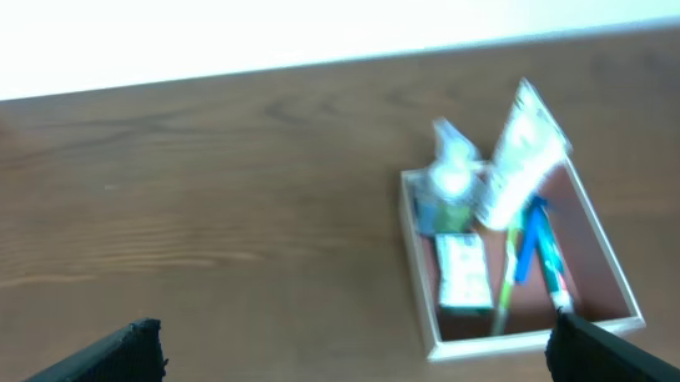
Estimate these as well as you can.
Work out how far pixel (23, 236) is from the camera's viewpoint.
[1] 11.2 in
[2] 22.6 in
2
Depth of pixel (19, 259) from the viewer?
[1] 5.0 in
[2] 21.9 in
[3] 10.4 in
2
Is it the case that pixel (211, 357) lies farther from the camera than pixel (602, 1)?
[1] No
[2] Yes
1
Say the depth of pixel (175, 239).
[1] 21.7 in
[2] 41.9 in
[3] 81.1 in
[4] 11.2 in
1
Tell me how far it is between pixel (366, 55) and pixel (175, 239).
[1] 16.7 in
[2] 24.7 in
1
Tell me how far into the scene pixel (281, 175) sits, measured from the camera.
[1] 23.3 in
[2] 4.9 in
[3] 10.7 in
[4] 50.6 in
1
